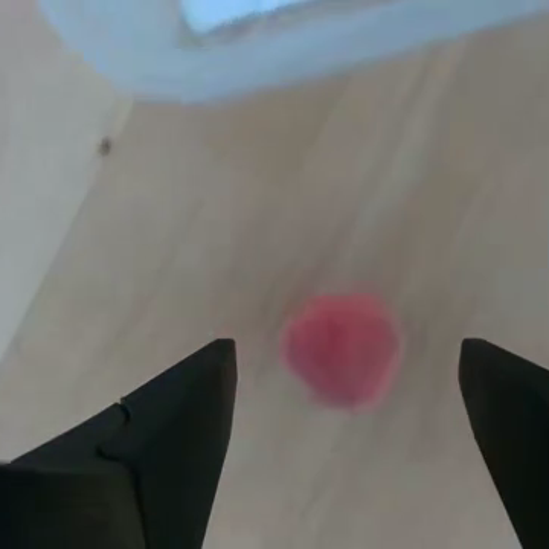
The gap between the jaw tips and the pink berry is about 3.0 centimeters.
